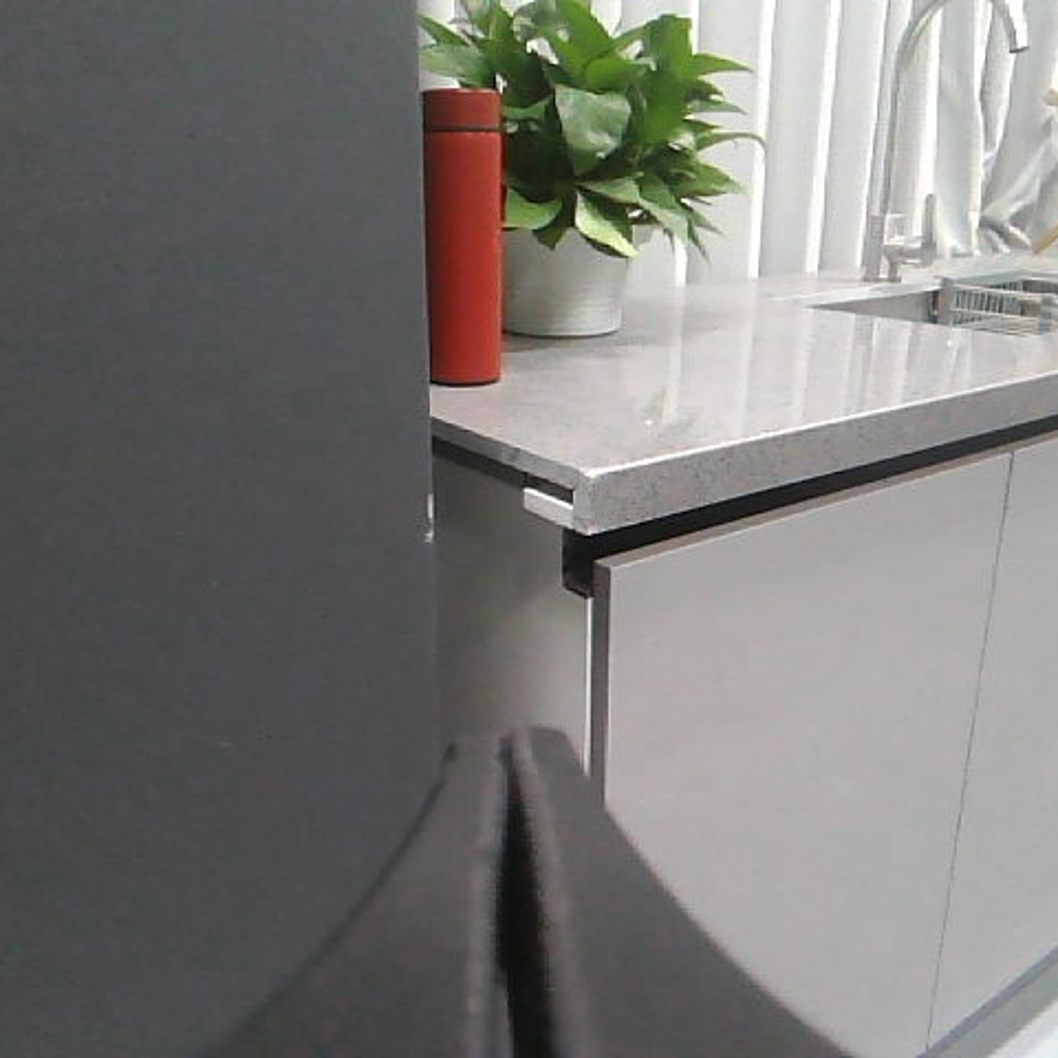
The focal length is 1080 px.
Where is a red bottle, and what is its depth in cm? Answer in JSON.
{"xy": [463, 232], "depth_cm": 88.9}
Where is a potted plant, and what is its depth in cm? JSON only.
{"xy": [580, 155], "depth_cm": 102.3}
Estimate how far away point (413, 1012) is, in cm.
6.6
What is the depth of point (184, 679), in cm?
46.0
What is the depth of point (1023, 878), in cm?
123.6
